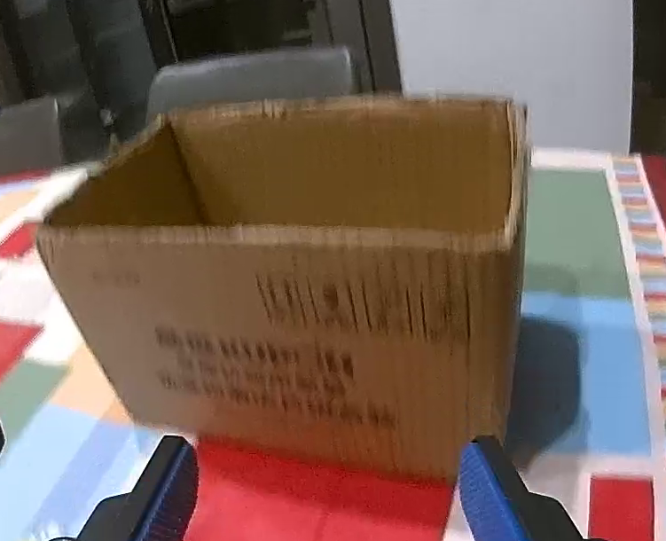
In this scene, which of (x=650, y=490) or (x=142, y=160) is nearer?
(x=650, y=490)

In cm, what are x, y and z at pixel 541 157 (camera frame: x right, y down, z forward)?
(22.7, -12.5, 55.9)

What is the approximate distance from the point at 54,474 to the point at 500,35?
1.277 metres

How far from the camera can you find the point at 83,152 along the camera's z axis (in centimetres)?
198.1

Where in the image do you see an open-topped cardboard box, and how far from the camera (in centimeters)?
(320, 289), 20.4 centimeters

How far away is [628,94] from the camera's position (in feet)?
3.817

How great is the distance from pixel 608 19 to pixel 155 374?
1.265m

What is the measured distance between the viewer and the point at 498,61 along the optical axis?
4.061ft

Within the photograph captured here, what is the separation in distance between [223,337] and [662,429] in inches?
9.59

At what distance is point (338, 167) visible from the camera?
0.337 m

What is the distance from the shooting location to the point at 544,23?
1141mm

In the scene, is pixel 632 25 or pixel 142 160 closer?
pixel 142 160

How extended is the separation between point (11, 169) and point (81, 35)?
39.92 inches

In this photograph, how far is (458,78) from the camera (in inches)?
51.24

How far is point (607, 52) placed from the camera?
1.123m

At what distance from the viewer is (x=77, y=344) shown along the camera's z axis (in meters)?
0.423

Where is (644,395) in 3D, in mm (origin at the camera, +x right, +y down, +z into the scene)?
(186, 72, 283)

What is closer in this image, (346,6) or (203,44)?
(346,6)
